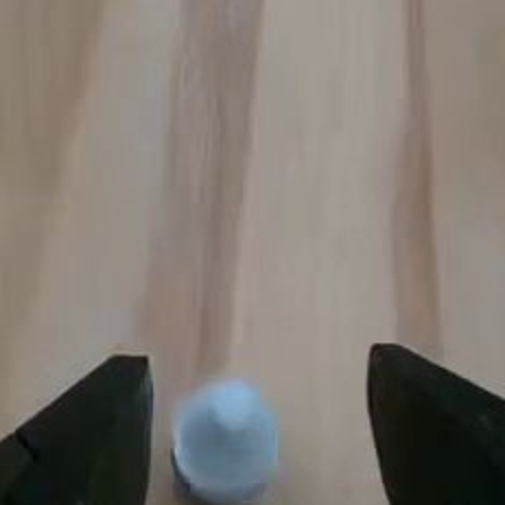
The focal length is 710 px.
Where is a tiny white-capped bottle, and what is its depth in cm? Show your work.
Location: (224, 442)
Endpoints: (173, 443), (276, 443)
Span in pixels = 276 − 173 = 103 px
Actual span ≈ 1.7 cm
Distance from the camera = focal length × actual span ÷ span in pixels = 710 × 1.7 ÷ 103 = 11.7 cm
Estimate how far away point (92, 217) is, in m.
0.170
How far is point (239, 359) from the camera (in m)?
0.155
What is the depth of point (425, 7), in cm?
21.2
